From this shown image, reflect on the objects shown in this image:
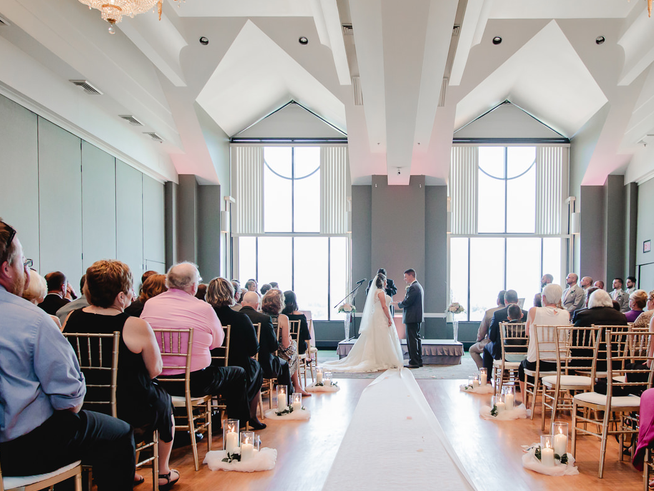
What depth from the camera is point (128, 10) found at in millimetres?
4760

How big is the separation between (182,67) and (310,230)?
15.6 feet

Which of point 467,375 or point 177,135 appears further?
point 177,135

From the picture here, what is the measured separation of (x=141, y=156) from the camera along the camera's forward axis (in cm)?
1012

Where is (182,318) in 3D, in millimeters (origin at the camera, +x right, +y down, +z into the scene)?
(-915, 481, 3902)

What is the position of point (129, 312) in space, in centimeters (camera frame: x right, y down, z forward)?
(-106, 37, 335)

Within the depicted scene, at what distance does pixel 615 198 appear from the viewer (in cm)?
1083

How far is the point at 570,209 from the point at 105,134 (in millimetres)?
8731

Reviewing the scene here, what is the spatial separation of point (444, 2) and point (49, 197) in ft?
17.0

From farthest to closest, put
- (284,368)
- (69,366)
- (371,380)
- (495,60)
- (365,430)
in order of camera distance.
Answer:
(495,60)
(371,380)
(284,368)
(365,430)
(69,366)

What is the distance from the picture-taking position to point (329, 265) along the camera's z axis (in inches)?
512

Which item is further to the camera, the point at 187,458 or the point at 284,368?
the point at 284,368

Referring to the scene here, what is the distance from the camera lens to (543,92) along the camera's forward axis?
10901 mm

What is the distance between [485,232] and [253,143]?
5481 millimetres

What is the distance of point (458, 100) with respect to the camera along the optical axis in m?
9.68

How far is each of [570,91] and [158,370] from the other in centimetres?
949

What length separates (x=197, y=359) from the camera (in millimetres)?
3875

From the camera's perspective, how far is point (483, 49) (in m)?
8.92

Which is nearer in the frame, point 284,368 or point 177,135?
point 284,368

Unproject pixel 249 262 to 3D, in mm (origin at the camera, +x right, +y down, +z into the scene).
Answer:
(-1664, 411, 13282)

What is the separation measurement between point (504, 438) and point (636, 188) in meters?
8.00

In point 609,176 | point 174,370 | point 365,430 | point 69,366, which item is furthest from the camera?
point 609,176

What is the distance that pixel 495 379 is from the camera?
6.06 meters
